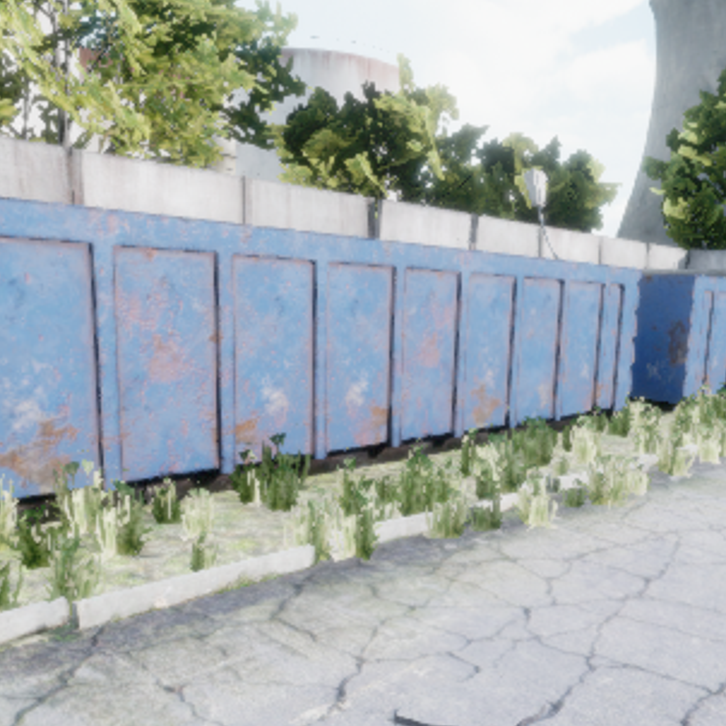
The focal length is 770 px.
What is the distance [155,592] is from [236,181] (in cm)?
1137

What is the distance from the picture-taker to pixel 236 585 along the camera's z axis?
4.71 m

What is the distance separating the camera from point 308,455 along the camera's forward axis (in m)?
7.01

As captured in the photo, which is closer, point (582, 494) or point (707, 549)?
point (707, 549)

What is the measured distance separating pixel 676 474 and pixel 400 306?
347 centimetres

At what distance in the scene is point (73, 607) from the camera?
4174 millimetres

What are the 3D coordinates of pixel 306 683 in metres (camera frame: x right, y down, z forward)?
(-0.25, 1.51, 3.53)

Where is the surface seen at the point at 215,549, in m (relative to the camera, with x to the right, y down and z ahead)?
(-1.00, 1.32, 5.45)

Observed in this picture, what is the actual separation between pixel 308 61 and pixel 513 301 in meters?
49.1

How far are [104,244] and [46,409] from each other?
4.15 ft

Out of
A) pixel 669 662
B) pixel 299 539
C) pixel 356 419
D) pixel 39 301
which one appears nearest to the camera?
pixel 669 662

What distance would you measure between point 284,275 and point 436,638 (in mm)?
3963

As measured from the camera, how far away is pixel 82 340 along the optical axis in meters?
6.00

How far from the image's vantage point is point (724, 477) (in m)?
7.82

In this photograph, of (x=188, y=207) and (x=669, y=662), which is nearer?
(x=669, y=662)

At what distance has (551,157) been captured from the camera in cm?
2579

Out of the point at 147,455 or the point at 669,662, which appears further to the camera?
the point at 147,455

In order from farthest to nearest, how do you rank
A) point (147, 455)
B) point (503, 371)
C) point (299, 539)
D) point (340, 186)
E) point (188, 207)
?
1. point (340, 186)
2. point (188, 207)
3. point (503, 371)
4. point (147, 455)
5. point (299, 539)

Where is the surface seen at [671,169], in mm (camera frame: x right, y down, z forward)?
(11876, -7289, 28888)

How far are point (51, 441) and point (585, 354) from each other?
7.00 m

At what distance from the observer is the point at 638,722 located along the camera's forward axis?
3.11 metres

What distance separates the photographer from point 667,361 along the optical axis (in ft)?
40.7

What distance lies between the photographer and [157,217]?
6.26 m
